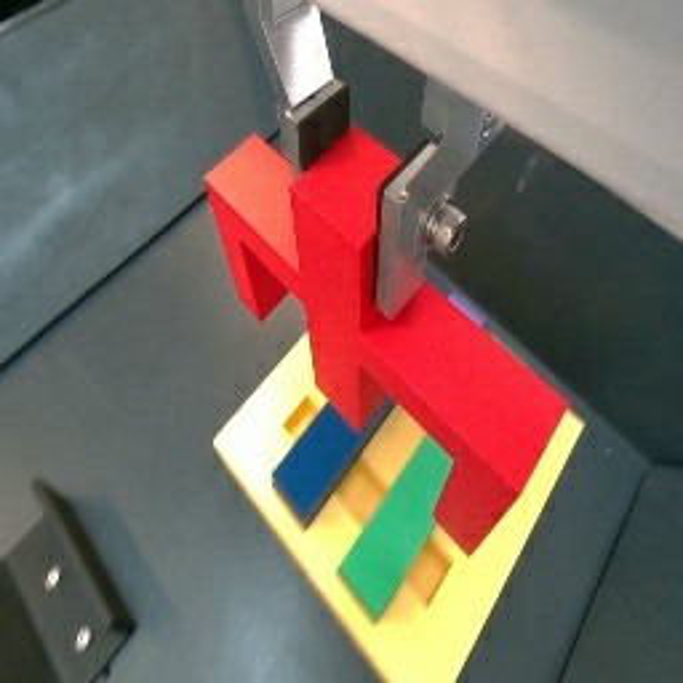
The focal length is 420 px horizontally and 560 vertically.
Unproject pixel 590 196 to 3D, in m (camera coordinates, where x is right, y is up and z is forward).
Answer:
(0.195, 0.083, 0.313)

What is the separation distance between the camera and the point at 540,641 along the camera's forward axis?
1.138 feet

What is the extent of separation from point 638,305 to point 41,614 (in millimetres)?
526

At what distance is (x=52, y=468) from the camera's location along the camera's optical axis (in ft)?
1.312

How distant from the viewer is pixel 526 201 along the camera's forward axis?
1.166 ft

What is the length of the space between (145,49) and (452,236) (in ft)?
1.677

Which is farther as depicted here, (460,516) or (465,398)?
(460,516)

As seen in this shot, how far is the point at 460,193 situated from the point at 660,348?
0.195 metres

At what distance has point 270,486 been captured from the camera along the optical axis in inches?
13.42

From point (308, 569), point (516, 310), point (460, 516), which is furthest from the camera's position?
point (516, 310)

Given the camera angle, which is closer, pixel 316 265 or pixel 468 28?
pixel 468 28

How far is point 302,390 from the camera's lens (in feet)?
1.232

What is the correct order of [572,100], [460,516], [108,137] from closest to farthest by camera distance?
[572,100] < [460,516] < [108,137]

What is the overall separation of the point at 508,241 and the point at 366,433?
0.645ft

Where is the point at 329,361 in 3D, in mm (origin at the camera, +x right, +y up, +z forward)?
(-2, -7, 189)

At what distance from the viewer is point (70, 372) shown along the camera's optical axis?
1.444 ft

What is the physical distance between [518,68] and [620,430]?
445 millimetres

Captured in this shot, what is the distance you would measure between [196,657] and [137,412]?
0.186 meters

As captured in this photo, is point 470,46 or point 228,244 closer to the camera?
point 470,46

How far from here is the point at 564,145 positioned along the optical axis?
0.066 metres

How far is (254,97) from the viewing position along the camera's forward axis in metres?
0.558

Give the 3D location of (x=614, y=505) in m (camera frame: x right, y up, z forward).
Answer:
(0.267, -0.117, 0.391)

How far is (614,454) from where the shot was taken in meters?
0.410
